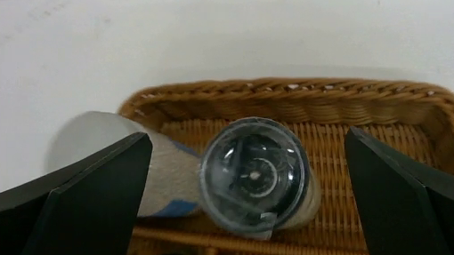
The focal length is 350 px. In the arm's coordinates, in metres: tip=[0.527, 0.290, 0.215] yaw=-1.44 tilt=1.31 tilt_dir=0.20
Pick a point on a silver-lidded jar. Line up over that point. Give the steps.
Silver-lidded jar: at (260, 188)
Where the gripper would land: (269, 162)
Offset right in the image ≈ -0.006 m
Offset up in the image ≈ -0.013 m
Image right, in the arm's axes = (cos(yaw), sin(yaw)) = (cos(-1.44), sin(-1.44)) = (0.130, -0.991)
Image up, in the arm's axes = (-sin(yaw), cos(yaw)) = (0.991, 0.130)
Move = offset right * image right + offset up * image up = -0.006 * (0.130, -0.991) + (-0.013) * (0.991, 0.130) = (-0.014, 0.004) m
Target = tip + move = (0.527, 0.290) + (-0.014, 0.004) = (0.513, 0.294) m
Distance to move = sqrt((-0.014)^2 + 0.004^2) = 0.015 m
Lined up before the move (within 0.02 m)? 0.015 < 0.02, so yes
